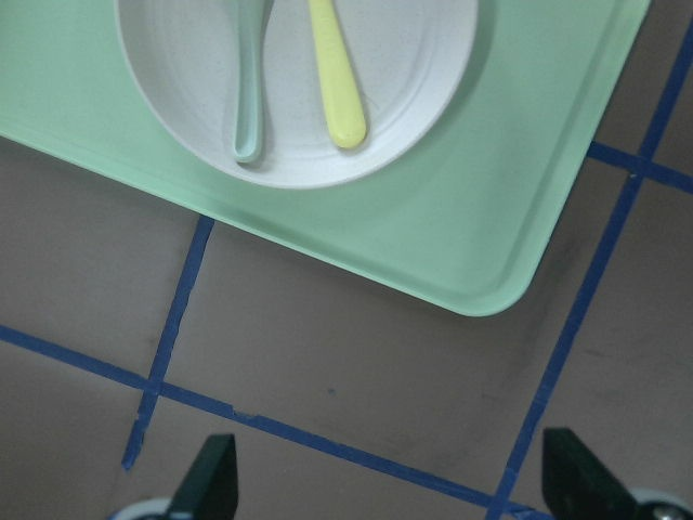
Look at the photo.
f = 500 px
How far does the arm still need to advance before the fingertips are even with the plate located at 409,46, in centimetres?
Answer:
around 15.6 centimetres
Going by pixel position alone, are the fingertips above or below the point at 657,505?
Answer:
above
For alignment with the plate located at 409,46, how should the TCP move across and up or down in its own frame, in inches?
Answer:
0.9 inches right, then 6.7 inches up
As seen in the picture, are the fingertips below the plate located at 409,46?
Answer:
yes
